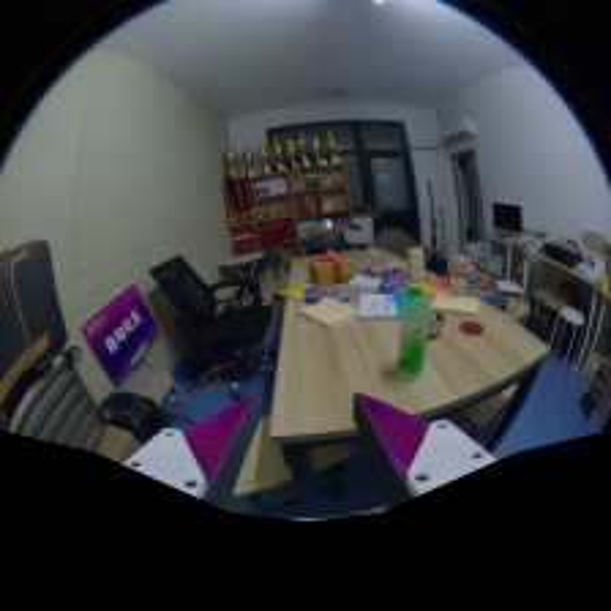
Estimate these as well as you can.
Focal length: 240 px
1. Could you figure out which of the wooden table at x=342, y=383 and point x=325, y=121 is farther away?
Point x=325, y=121
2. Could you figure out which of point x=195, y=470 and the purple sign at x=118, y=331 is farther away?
The purple sign at x=118, y=331
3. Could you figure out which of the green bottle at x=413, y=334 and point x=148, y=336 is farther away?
Point x=148, y=336
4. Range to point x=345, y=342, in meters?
0.680 meters
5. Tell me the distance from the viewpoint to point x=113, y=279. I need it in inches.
43.1 inches
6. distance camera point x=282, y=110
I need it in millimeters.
2813 millimeters
